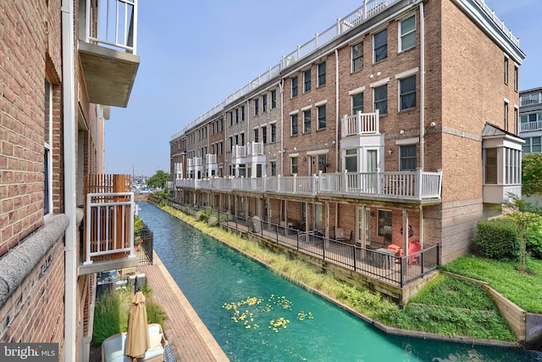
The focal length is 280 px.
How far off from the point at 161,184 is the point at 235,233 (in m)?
55.8

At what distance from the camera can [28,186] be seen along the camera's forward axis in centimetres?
205

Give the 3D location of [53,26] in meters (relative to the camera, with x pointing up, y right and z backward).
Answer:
(1.75, -2.47, -3.15)

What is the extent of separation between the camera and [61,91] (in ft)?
12.0

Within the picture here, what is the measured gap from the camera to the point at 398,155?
14.0m

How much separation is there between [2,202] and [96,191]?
381 centimetres

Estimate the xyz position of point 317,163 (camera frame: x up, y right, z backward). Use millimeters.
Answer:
(1233, 3200, -19219)

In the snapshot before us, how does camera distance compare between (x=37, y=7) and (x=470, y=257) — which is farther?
(x=470, y=257)

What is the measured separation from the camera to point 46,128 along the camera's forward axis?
3.46 m

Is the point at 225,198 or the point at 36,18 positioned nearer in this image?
the point at 36,18

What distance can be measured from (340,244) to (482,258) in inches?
252

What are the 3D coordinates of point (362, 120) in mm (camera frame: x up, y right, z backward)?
(3262, 4939, -15039)

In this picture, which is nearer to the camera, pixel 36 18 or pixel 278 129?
pixel 36 18

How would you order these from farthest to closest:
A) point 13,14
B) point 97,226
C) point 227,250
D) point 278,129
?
point 278,129, point 227,250, point 97,226, point 13,14

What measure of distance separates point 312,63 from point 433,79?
342 inches

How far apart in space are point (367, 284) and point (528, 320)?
193 inches

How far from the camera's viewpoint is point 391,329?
9.32 metres

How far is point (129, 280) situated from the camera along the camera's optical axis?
11250 mm

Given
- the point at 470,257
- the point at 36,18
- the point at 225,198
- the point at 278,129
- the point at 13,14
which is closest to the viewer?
the point at 13,14

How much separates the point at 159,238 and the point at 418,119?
2132cm

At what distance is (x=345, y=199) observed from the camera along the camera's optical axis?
1421cm

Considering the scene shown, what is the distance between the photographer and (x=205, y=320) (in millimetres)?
10211

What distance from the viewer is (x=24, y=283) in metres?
1.80
